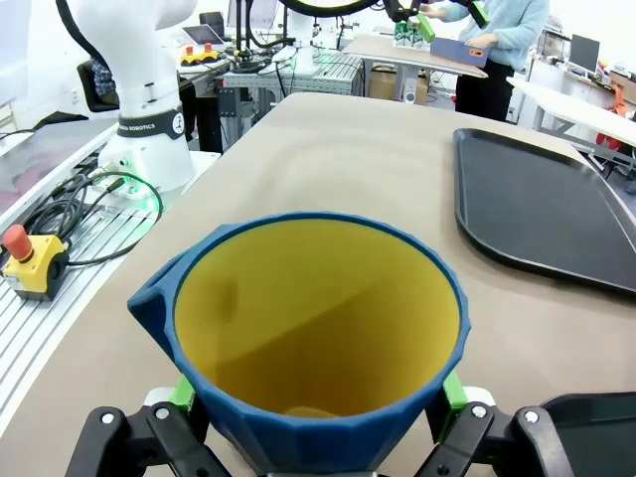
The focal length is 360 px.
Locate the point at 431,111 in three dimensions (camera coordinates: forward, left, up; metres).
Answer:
(0.635, -0.217, 0.262)

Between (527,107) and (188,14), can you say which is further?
(527,107)

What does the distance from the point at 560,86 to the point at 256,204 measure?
394.1 centimetres

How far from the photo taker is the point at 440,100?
4024mm

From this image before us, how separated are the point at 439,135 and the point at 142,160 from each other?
0.495 m

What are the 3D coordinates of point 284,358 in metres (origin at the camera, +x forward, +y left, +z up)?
(0.143, 0.014, -0.046)

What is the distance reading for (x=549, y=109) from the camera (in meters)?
0.890

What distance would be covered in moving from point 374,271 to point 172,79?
1.823 ft

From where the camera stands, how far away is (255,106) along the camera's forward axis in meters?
2.155

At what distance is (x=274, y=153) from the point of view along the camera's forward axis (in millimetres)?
442

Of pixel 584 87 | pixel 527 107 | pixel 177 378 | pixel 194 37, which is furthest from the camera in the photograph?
pixel 527 107

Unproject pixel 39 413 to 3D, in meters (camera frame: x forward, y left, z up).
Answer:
(0.155, 0.174, -0.103)

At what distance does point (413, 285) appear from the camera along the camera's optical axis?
0.369ft

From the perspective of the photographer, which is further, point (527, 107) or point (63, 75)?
point (527, 107)

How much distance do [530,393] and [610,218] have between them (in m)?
0.341

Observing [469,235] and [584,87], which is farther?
[584,87]

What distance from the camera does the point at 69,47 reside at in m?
2.067

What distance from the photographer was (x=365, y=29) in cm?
346.8

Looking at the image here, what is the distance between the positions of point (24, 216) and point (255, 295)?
657 millimetres

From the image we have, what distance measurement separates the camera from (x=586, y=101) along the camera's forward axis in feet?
8.827

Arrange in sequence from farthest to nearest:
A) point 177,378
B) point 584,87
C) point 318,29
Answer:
point 584,87 → point 318,29 → point 177,378

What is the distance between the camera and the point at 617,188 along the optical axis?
2.613 m

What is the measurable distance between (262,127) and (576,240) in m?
0.451
